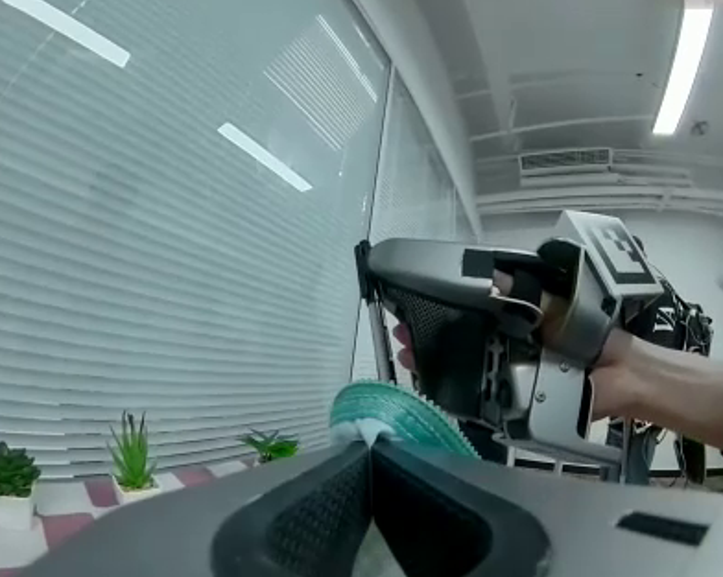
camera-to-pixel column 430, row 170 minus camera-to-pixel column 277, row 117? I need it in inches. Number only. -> 38.2
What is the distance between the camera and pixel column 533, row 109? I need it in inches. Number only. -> 82.6
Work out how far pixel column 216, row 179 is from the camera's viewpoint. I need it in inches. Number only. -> 19.1
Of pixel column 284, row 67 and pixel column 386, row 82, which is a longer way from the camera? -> pixel column 386, row 82
